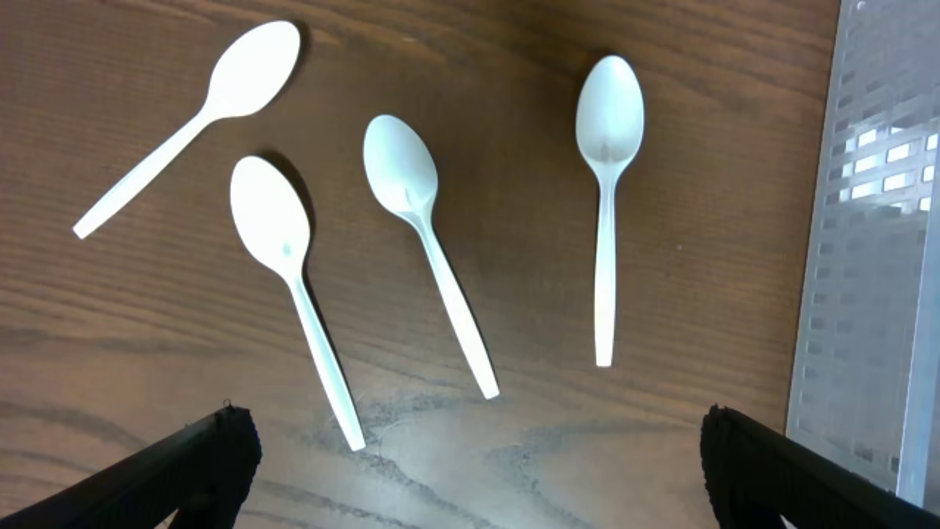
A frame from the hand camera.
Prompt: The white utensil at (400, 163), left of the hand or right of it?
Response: left

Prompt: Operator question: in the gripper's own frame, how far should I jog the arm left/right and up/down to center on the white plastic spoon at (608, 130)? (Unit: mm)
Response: 74 mm to the right, 24 mm up

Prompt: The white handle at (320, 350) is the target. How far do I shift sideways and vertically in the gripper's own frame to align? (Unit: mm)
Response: 84 mm to the left, 86 mm down

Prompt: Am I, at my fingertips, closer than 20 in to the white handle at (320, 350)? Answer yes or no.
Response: yes

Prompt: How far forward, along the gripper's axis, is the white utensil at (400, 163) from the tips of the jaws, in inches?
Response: about 7.5 in

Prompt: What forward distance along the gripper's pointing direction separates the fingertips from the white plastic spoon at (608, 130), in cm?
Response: about 19.6 cm

